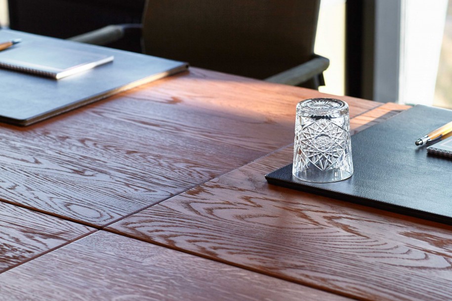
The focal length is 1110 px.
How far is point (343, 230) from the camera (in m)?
1.156
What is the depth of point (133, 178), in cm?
129.4
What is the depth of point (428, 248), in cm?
111.9
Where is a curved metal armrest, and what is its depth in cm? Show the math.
Position in the image: (106, 34)
Endpoints: (68, 39), (141, 26)
Apparent size = sqrt((141 - 68)^2 + (39 - 26)^2) = 74 px
Actual size ≈ 13.6 cm
Distance = focal length * actual size / apparent size = 1110 * 13.6 / 74 = 204.0 cm
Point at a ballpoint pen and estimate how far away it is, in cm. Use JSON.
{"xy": [439, 131], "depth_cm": 137.1}
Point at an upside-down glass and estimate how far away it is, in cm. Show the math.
Position in the image: (322, 141)
Endpoints: (322, 98), (322, 182)
Apparent size = 182 - 98 = 84 px
Actual size ≈ 9.4 cm
Distance = focal length * actual size / apparent size = 1110 * 9.4 / 84 = 124.2 cm
